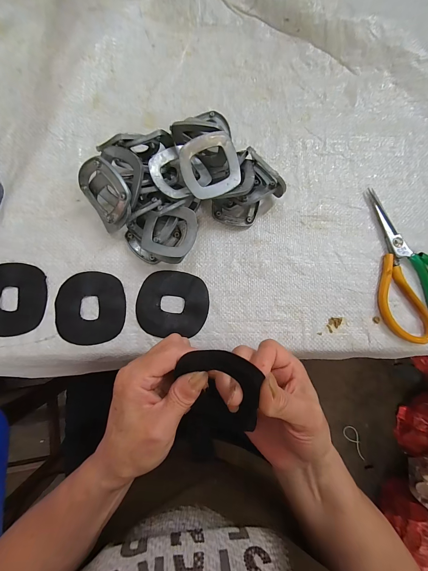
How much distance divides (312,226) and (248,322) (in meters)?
0.15

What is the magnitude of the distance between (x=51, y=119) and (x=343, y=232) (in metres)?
0.39

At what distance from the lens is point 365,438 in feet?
3.20

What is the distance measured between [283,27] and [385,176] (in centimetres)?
25.3

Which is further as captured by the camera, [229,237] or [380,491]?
[380,491]

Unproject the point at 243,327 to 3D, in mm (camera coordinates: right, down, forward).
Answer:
(35, 49, 297)

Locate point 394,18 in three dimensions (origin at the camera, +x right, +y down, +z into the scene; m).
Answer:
(0.246, -0.364, 0.346)

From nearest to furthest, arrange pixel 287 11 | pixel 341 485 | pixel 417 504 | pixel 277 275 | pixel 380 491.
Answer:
1. pixel 341 485
2. pixel 277 275
3. pixel 287 11
4. pixel 417 504
5. pixel 380 491

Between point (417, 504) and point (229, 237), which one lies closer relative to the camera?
point (229, 237)

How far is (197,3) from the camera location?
1.158ft

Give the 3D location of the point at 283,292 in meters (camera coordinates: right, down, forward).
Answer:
(0.084, 0.008, 0.306)

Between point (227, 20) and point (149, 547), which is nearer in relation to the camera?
point (149, 547)

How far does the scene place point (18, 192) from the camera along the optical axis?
0.996 ft

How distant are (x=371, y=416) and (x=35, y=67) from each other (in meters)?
1.34

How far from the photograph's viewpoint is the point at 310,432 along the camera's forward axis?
0.18m

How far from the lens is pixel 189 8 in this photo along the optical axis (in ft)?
1.16

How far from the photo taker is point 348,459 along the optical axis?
0.95 metres

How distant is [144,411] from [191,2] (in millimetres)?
514

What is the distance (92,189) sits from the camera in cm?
28.2

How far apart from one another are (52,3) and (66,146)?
0.22 metres

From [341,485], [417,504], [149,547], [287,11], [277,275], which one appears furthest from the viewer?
[417,504]

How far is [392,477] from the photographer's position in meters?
0.93

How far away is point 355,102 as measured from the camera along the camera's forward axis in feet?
1.16
